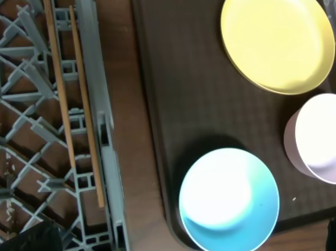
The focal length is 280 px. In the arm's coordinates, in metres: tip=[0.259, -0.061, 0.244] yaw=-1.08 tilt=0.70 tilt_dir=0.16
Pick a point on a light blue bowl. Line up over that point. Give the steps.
Light blue bowl: pixel (230, 202)
Going straight down, the gripper lands at: (131, 203)
Gap right in the image ~ 0.123 m
Gap up in the image ~ 0.001 m
Image right, in the arm's axes = (cos(yaw), sin(yaw)) = (cos(-1.08), sin(-1.08)) = (0.471, -0.882)
Image up, in the arm's axes = (-sin(yaw), cos(yaw)) = (0.882, 0.471)
Move = gap right * image right + gap up * image up = 0.123 * (0.471, -0.882) + 0.001 * (0.882, 0.471) = (0.059, -0.108) m
Target = tip + move = (0.259, -0.061) + (0.059, -0.108) = (0.318, -0.169) m
Length of the move = sqrt(0.059**2 + (-0.108)**2) = 0.123 m
Lined up to begin with (within 0.02 m)? 0.123 >= 0.02, so no
